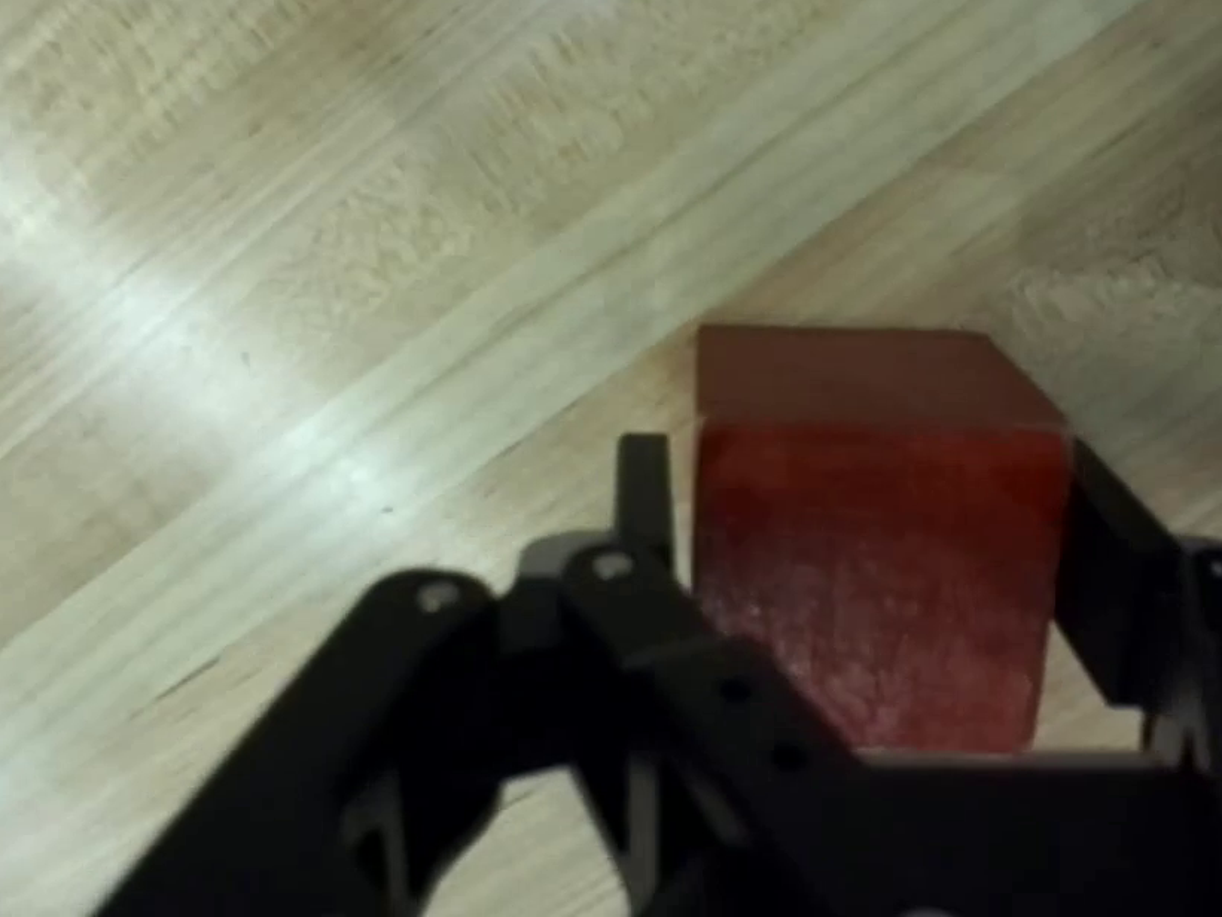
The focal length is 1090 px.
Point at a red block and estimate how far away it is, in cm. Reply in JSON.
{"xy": [877, 590], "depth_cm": 15.0}
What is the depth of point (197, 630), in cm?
21.9
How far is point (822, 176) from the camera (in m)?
0.185
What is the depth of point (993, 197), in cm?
18.4
